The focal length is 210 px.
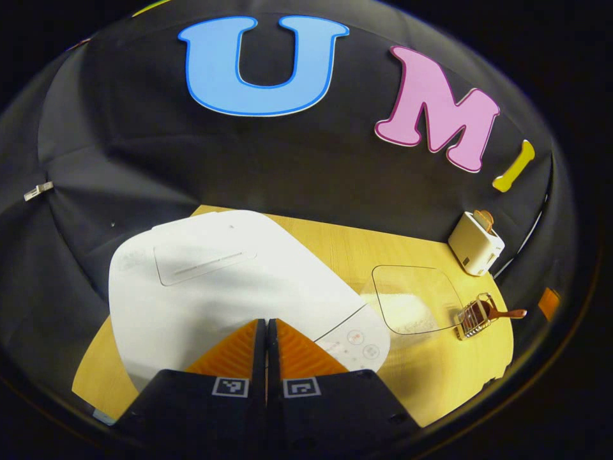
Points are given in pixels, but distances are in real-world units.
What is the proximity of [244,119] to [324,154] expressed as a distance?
0.651 feet

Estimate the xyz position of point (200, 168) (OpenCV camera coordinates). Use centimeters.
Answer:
(-27.1, -18.9, 46.4)

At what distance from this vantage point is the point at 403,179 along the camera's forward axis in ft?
1.60

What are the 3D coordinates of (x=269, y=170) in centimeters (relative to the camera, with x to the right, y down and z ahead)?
(-8.7, -17.0, 48.4)

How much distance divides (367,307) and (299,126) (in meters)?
0.40

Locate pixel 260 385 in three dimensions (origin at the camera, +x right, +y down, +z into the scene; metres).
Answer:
(-0.015, 0.077, 0.063)

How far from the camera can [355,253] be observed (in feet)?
1.89

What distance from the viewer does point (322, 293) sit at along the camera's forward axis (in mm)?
195

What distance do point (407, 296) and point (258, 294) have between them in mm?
402

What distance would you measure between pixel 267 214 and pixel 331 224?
0.708ft

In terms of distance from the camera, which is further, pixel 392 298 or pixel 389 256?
pixel 389 256

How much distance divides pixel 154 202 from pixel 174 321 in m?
0.58

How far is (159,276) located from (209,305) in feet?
0.24

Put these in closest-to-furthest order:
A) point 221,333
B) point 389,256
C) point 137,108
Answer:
point 221,333 → point 137,108 → point 389,256

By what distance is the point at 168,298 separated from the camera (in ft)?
0.52

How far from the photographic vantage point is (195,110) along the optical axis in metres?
0.32

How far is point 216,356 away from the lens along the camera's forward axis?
0.08 m

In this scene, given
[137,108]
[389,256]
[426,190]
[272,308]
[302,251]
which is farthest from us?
[389,256]

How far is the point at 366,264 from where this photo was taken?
54.7 cm

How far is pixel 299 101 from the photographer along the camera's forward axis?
0.33m

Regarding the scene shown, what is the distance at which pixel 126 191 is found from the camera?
44.0cm

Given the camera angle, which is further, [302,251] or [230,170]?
[230,170]

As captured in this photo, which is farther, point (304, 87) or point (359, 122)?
point (359, 122)
